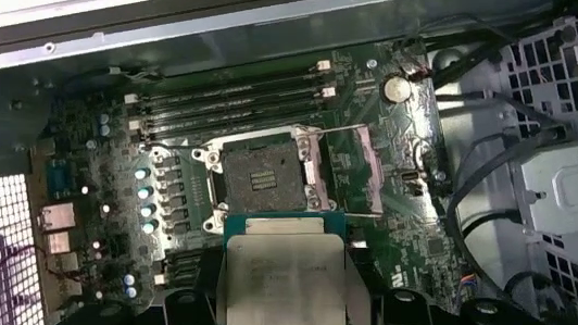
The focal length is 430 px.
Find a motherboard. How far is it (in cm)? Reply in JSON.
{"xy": [159, 158], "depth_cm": 33.5}
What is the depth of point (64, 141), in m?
0.333
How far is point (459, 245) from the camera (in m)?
0.320
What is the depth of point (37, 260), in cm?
29.6
